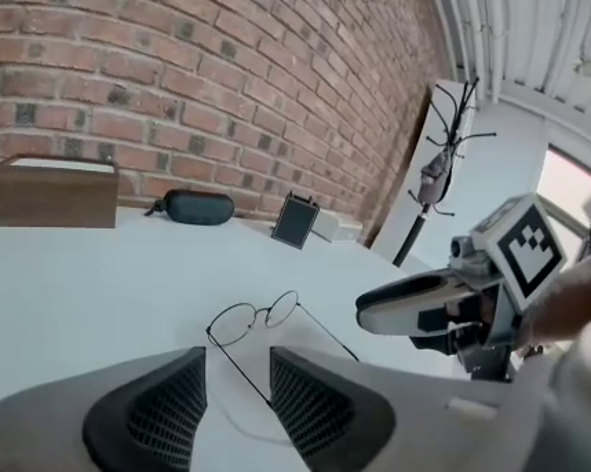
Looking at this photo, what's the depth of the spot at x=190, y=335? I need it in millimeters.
180 millimeters
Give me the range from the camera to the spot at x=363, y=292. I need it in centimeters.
47.6 centimeters
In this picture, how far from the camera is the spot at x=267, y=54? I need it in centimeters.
44.1 centimeters
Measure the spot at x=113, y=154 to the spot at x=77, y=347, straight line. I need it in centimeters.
37.9 centimeters
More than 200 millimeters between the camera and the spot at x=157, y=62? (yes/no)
Yes
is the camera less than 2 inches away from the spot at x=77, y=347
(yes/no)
No
